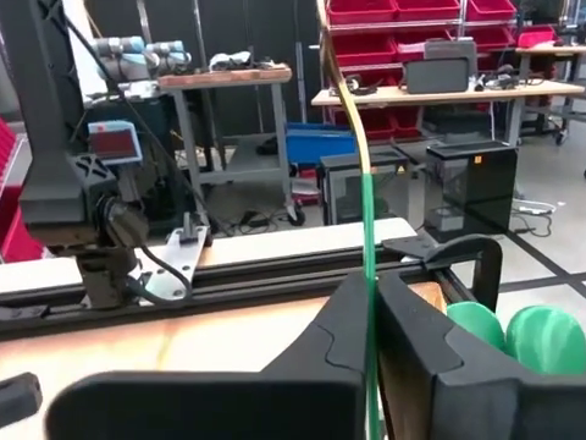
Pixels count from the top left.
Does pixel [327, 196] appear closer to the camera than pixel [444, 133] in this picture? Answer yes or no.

Yes

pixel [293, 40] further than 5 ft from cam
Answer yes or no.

Yes

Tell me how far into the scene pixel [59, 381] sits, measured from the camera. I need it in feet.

1.1

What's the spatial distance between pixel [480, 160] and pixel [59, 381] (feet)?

6.9

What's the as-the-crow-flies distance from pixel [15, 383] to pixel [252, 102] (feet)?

9.7

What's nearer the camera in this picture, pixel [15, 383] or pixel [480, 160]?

pixel [15, 383]

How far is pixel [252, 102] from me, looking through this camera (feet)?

9.9

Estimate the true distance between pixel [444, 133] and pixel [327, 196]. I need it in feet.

3.2

